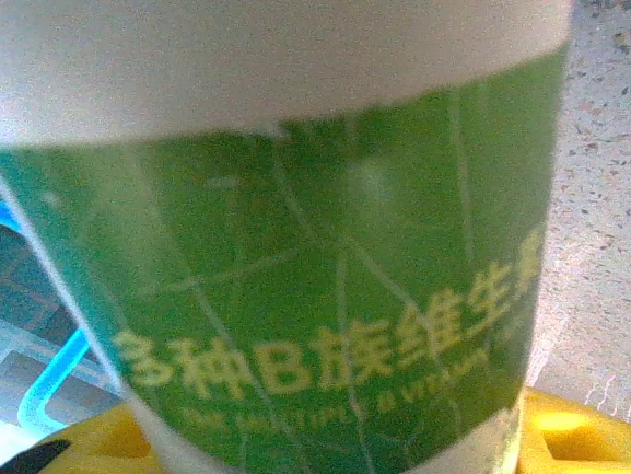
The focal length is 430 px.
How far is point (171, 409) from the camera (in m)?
0.05
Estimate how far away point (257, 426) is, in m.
0.04
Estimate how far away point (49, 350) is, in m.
0.35
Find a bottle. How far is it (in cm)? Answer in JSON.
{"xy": [276, 184], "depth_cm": 3.7}
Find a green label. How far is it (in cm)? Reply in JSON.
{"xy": [312, 291], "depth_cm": 4.0}
